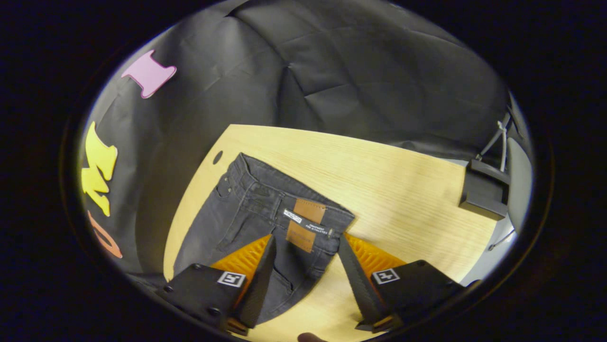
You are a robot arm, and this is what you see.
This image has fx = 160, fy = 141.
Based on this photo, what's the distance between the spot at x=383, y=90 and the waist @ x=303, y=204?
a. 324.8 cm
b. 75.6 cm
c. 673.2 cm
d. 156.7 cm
b. 75.6 cm
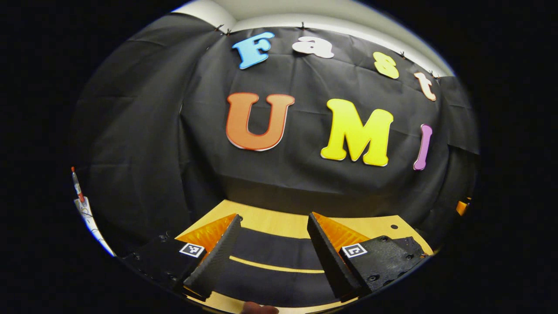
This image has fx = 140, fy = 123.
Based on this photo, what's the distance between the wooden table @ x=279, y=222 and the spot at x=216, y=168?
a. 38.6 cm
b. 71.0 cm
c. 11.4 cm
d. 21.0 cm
a. 38.6 cm
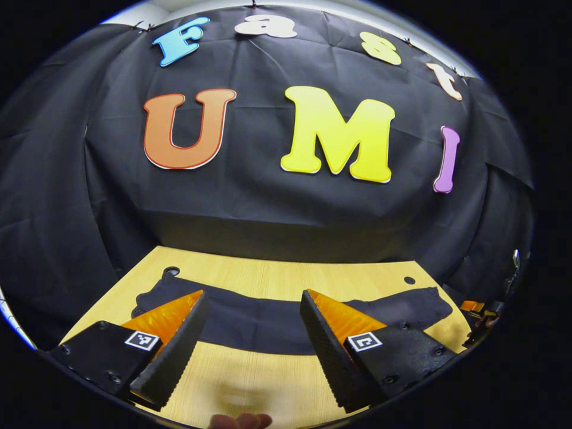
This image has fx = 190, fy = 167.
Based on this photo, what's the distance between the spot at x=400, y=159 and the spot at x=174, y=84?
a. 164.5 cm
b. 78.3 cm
b. 78.3 cm
